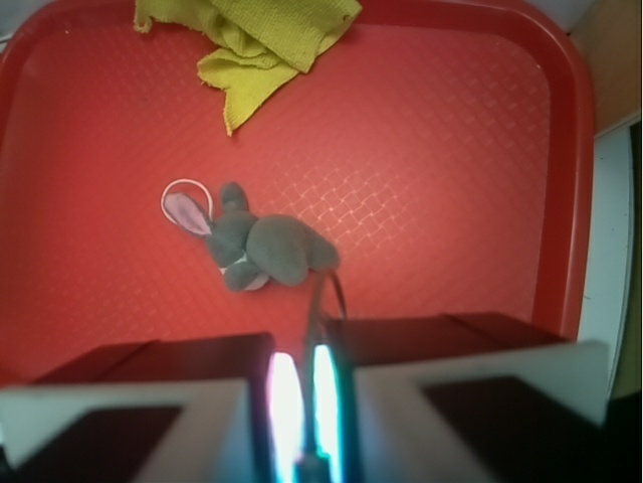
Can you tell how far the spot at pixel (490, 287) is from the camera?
7.1 in

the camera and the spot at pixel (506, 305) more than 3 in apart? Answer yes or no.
yes

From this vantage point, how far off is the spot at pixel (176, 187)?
8.1 in

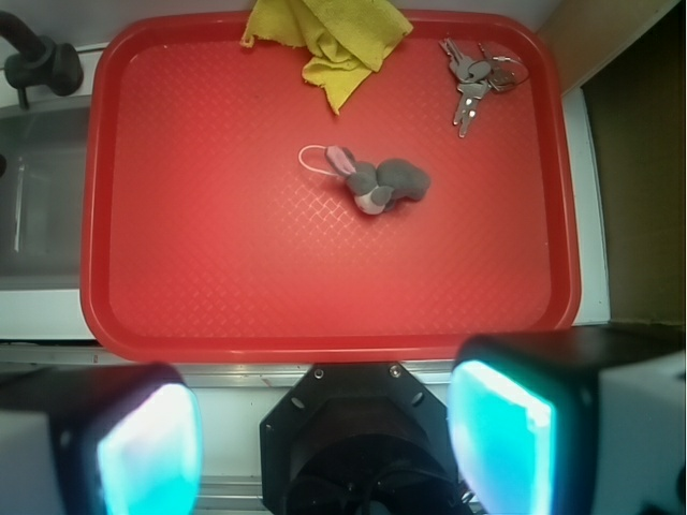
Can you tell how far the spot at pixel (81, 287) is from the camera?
11.0 in

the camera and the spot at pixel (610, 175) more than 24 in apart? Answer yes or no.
no

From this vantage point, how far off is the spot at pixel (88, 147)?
11.4 in

